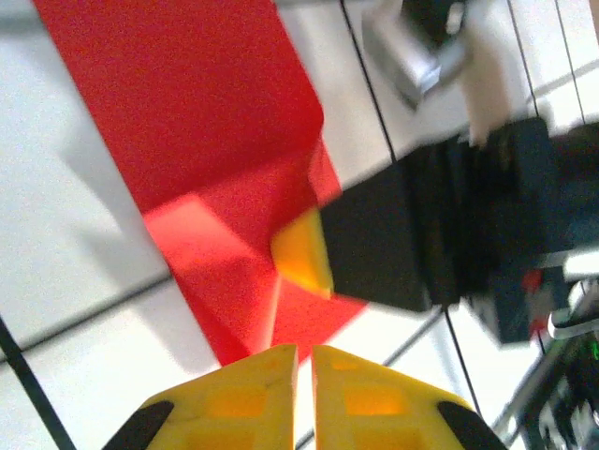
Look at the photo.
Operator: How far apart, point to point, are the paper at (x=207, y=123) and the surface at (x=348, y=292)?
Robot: 92 mm
